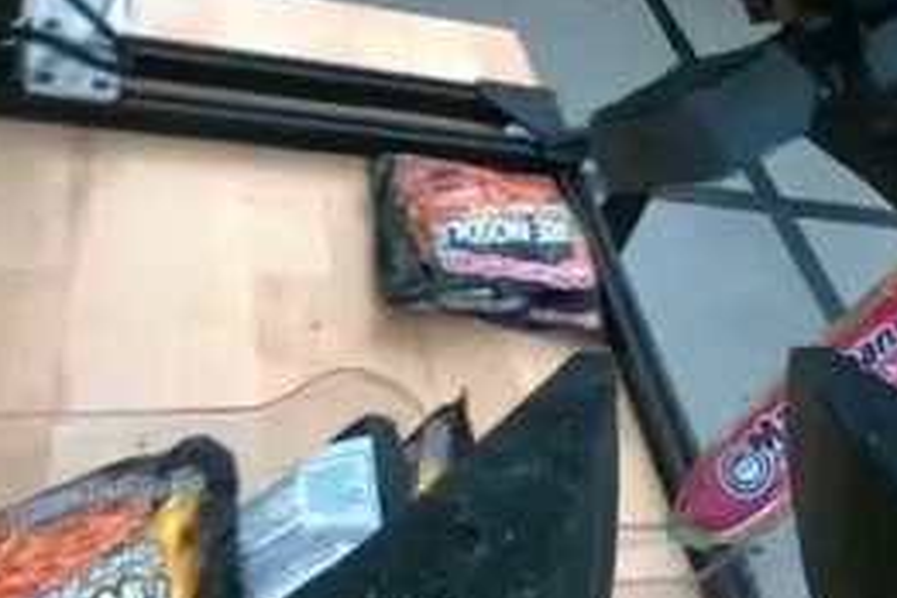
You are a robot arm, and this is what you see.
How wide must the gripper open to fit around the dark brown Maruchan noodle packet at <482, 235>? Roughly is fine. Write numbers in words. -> Thirteen centimetres.
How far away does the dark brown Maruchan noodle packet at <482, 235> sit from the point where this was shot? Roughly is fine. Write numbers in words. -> Sixty-five centimetres.
